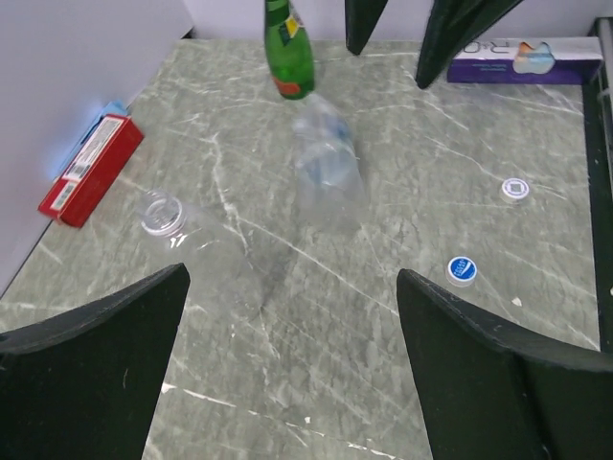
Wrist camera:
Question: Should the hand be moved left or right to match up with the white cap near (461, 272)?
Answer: right

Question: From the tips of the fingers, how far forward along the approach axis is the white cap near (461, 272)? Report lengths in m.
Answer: 0.140

